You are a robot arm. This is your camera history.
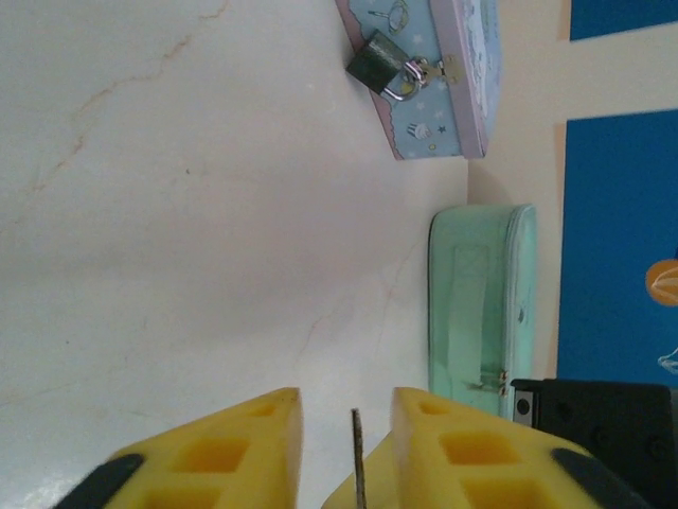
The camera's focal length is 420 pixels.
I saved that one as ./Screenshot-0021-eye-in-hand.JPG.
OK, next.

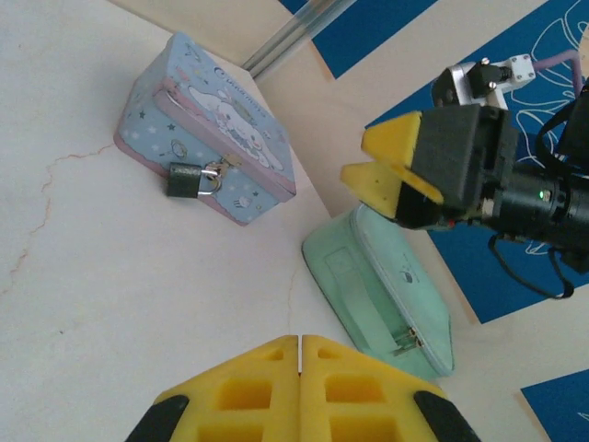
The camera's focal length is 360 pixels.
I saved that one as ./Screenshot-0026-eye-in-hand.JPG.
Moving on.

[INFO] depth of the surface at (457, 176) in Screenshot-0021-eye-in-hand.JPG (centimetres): 55.8
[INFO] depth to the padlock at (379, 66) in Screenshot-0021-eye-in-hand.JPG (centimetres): 27.8
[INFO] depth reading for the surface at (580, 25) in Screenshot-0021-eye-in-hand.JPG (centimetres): 58.6
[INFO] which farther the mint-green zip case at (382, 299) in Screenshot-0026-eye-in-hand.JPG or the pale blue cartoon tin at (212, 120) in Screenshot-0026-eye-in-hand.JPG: mint-green zip case
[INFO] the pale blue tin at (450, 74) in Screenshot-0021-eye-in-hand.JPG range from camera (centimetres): 28.1
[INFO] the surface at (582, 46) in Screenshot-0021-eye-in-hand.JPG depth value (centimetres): 58.6
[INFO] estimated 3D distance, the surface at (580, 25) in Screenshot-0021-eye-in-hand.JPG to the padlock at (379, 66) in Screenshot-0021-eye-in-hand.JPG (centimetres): 48.4
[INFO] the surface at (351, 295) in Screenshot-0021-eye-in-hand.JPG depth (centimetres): 30.2
